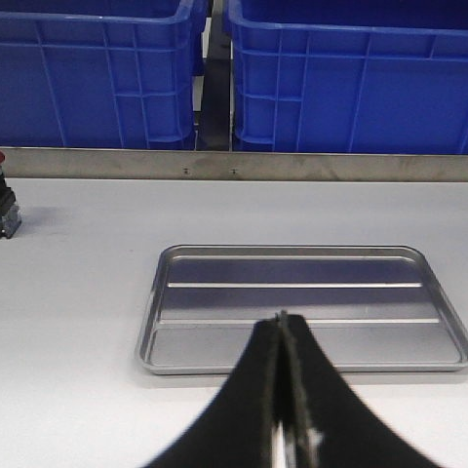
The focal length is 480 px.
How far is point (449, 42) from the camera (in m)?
0.504
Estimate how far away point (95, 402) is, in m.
0.300
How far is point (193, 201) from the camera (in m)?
0.530
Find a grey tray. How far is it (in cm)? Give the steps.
Position in the image: (379, 314)
Edges: (146, 310), (453, 310)
Size in the image = 453 − 146 = 307 px
Actual size ≈ 23.8 cm
Depth = focal length × actual size ÷ size in the image = 480 × 23.8 ÷ 307 = 37.2 cm
